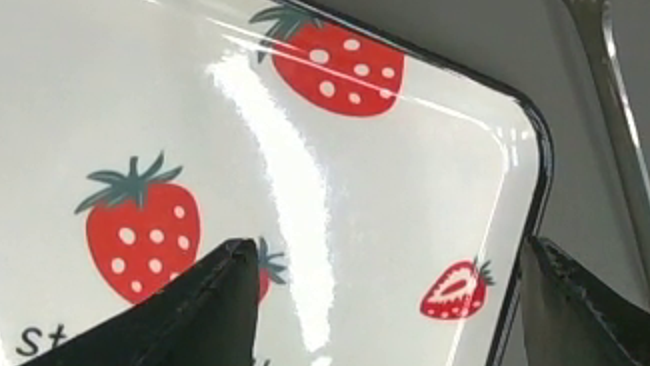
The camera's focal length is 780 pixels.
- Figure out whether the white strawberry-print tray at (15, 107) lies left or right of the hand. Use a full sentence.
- Horizontally, the white strawberry-print tray is offset from the gripper to the left.
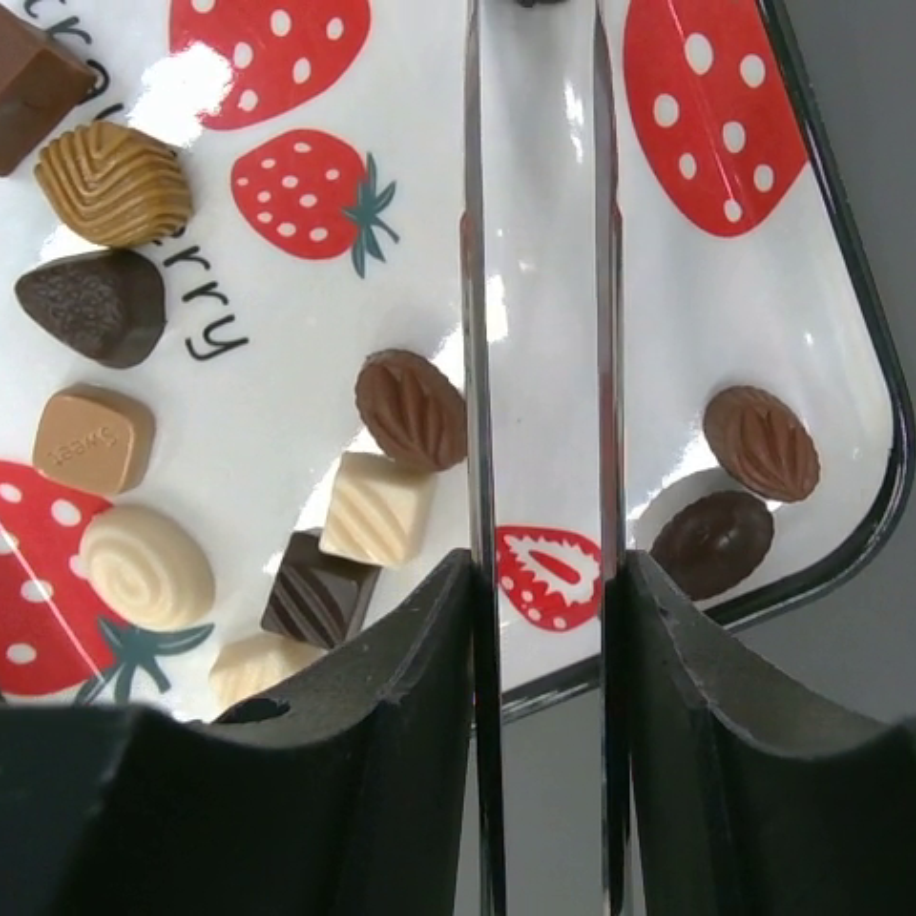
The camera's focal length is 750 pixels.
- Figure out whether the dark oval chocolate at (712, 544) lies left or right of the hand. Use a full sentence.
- Horizontally, the dark oval chocolate at (712, 544) is offset from the gripper to the right.
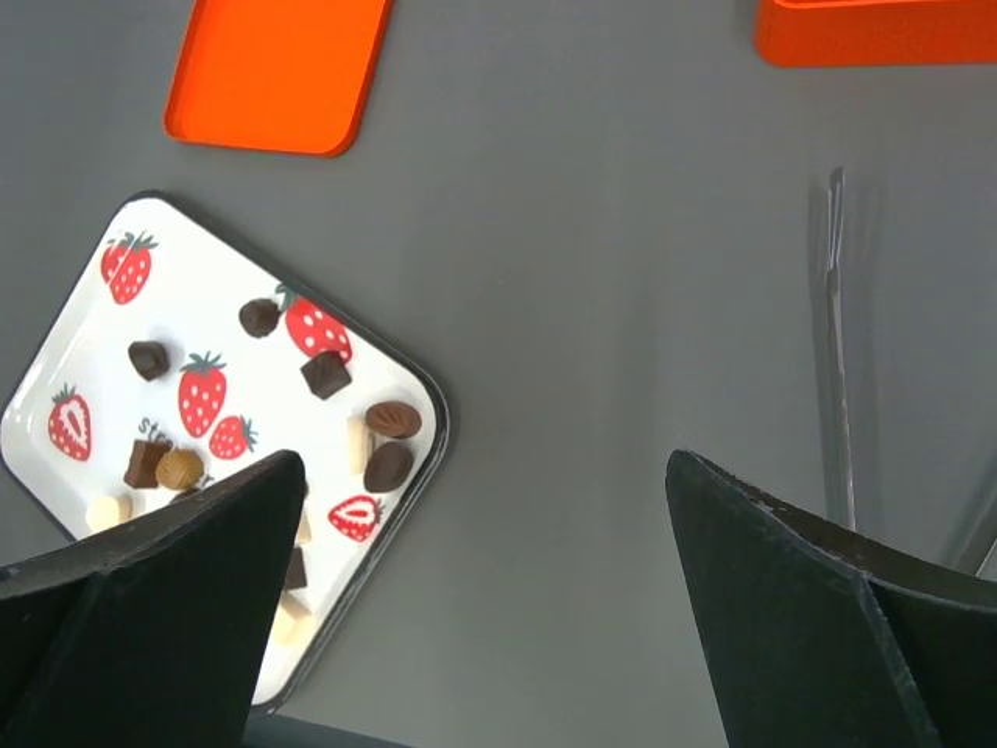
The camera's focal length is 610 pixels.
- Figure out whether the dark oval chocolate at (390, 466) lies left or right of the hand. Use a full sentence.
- Horizontally, the dark oval chocolate at (390, 466) is offset from the gripper to the left.
